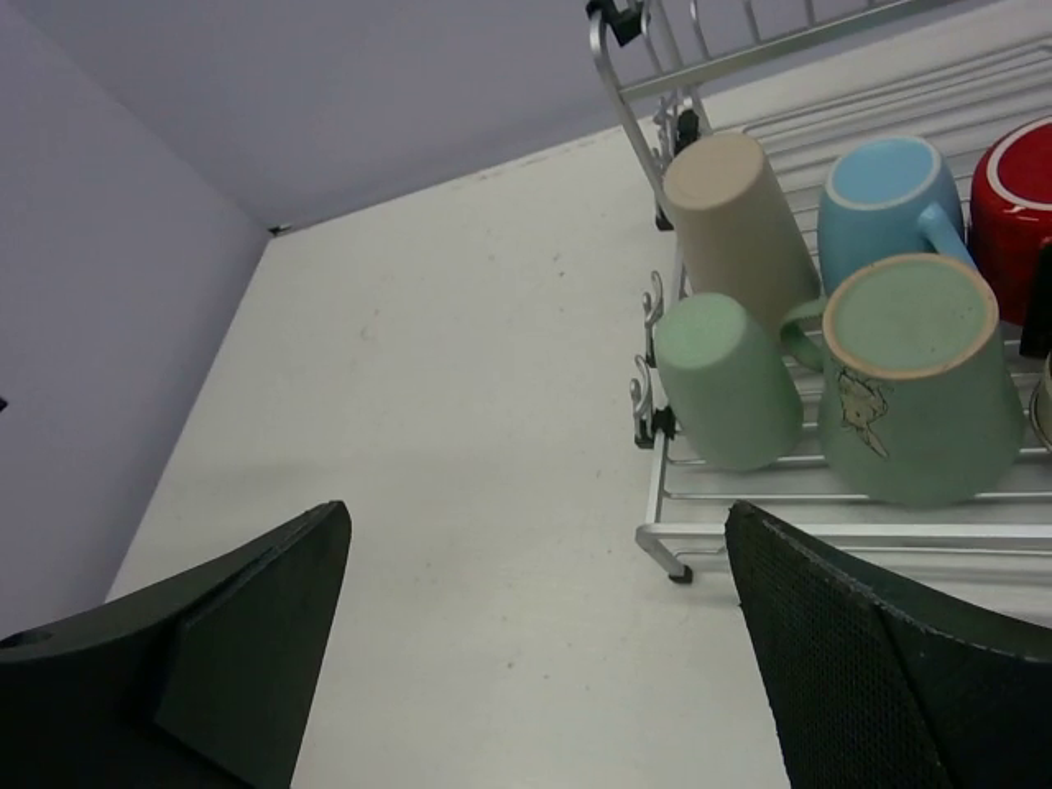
Is there more horizontal room between the beige cup seen at (743, 245) and the right edge of the photo than between it and the left edge?
No
If the rack seen at (965, 102) were slid straight up to the top edge of the photo, would it still be in the left half?
No
If a wiper moved rightward across the whole photo, which would it pass later, the sage green cup seen at (922, 419) or the beige cup seen at (743, 245)?
The sage green cup
In pixel coordinates where y counts downward from the top row, which of the sage green cup seen at (922, 419) or the light blue mug has the larger y value?
The sage green cup
